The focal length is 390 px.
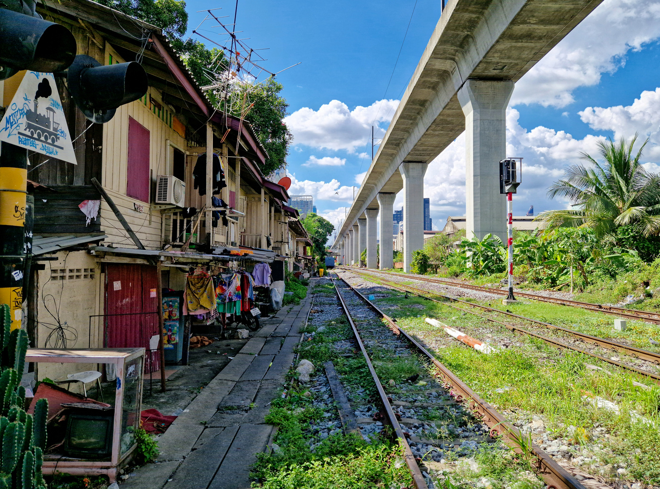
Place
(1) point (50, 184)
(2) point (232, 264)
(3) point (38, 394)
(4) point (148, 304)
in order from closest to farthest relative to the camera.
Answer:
1. (3) point (38, 394)
2. (1) point (50, 184)
3. (4) point (148, 304)
4. (2) point (232, 264)

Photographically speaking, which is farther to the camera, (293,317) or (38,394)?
(293,317)

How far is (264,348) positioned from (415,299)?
9614mm

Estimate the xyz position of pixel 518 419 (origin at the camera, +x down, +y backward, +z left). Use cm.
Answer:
(219, -484, -237)

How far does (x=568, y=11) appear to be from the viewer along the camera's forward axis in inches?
632

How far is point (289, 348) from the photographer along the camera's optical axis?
9.79 m

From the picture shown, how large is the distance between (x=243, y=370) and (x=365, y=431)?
3781 mm

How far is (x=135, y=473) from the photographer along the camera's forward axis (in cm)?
409

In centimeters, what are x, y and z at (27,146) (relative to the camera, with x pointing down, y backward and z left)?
(-75, -296, 232)

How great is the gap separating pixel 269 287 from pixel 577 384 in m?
13.6

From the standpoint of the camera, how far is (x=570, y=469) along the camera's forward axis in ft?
12.3

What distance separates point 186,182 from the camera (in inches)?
407

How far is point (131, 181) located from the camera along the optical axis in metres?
7.52

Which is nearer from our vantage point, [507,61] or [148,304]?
[148,304]

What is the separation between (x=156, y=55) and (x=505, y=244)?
862 inches

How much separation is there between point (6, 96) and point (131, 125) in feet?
15.2

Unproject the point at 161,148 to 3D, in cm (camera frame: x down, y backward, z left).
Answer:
(-221, -887, 389)

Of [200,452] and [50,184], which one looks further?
[50,184]

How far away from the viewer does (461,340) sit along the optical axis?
909cm

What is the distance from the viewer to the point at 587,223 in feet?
64.0

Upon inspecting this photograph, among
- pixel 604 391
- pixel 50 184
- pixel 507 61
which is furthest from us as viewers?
pixel 507 61

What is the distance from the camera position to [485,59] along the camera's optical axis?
1973 centimetres

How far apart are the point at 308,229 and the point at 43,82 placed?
66.5 m
